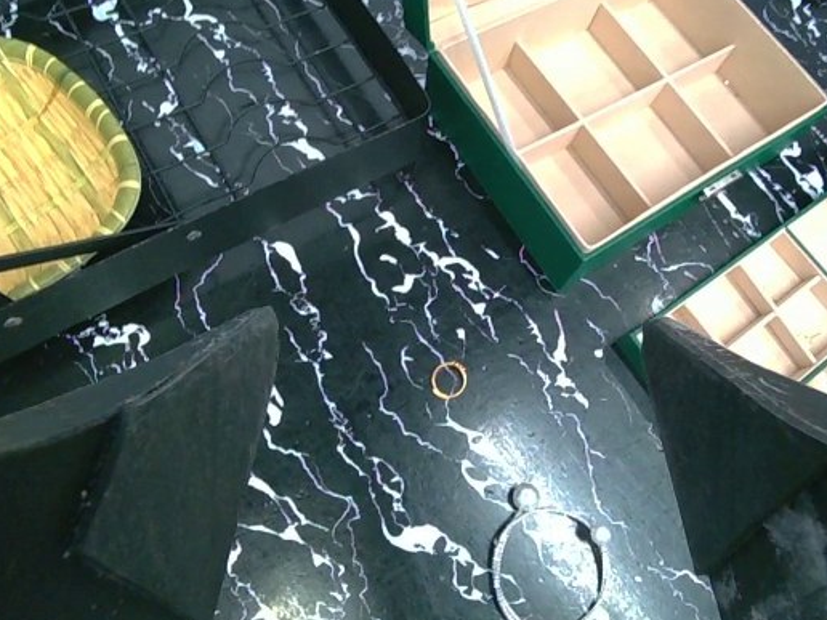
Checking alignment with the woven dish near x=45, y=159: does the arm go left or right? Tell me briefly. Confirmed: left.
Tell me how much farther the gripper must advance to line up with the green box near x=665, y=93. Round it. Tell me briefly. About 0.31 m, forward only.
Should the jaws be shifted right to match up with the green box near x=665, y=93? yes
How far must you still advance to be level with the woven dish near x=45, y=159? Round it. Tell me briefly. Approx. 0.20 m.
